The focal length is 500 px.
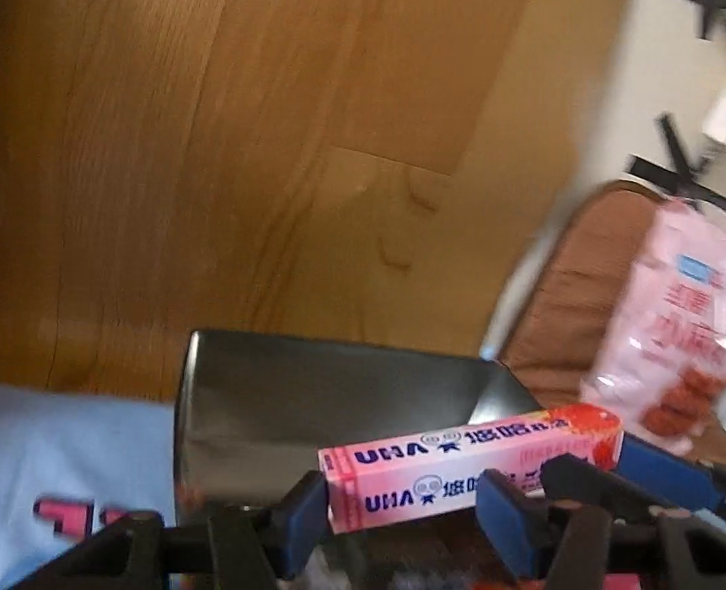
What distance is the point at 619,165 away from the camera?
0.384m

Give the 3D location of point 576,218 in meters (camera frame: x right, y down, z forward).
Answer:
(0.176, -0.069, 0.390)

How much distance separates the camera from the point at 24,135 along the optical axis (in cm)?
25.9

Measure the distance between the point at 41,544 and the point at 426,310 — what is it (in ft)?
1.072

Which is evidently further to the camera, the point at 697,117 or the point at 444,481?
the point at 697,117

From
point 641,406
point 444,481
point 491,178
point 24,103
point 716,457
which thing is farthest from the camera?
point 716,457

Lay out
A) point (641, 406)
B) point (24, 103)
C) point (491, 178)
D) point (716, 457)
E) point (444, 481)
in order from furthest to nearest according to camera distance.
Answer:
point (716, 457) > point (641, 406) > point (491, 178) > point (24, 103) > point (444, 481)

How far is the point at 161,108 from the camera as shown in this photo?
279mm

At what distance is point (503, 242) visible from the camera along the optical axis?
0.383 m

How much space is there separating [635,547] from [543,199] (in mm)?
324

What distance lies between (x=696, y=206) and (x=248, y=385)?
1.449 ft

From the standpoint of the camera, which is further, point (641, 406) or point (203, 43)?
point (641, 406)

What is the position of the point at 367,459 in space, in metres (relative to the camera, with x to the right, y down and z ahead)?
(0.001, 0.051, 0.150)

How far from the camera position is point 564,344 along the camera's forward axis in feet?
1.429

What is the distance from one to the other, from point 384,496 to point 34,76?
315mm

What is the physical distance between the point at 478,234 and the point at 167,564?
335 mm

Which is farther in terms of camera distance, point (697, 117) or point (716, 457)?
point (716, 457)

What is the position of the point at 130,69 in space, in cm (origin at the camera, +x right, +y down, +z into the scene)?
(-14.4, -14.2, 26.2)

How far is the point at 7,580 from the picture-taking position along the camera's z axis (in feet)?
0.545

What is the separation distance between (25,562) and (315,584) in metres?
0.150

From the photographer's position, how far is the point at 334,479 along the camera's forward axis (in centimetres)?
14.0

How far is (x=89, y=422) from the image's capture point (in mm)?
282

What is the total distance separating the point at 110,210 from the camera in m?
0.302
